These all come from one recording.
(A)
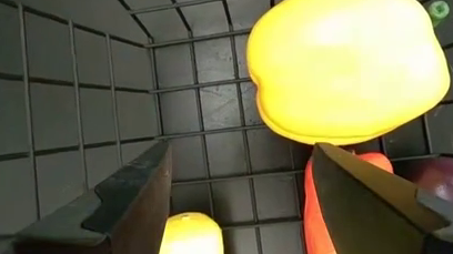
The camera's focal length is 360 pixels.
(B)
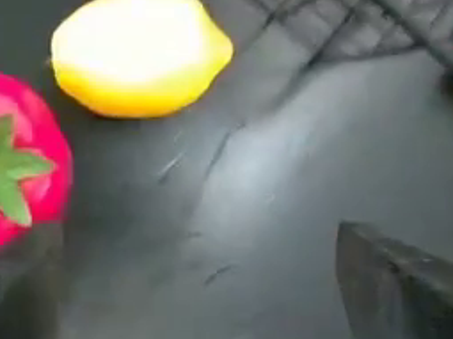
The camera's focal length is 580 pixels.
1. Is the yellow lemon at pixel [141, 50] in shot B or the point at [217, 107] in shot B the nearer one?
The yellow lemon at pixel [141, 50] in shot B.
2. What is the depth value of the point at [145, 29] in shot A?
0.211 metres.
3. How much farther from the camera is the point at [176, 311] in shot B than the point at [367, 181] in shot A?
0.177 metres.
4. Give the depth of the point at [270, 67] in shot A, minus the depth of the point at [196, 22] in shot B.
-0.073 metres.
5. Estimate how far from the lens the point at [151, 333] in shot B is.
0.256 metres.
